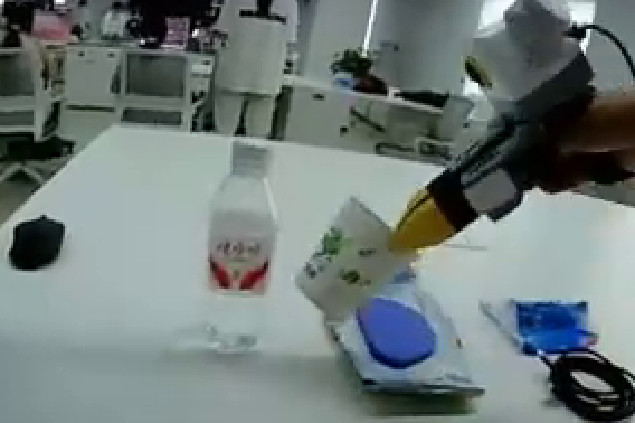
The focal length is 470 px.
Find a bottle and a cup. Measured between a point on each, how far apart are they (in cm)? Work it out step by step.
Bottle: at (242, 207), depth ≈ 34.0 cm
Cup: at (352, 262), depth ≈ 34.4 cm
Gap in the image plane ≈ 9.0 cm
Depth gap = 34.4 − 34.0 = 0.4 cm
Distance = √(gap in the image plane² + depth gap²) = √(9.0² + 0.4²) = 9.0 cm
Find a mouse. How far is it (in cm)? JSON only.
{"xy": [34, 249], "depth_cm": 42.8}
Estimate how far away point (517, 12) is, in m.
0.249
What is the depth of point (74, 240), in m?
0.505
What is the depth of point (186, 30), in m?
2.887
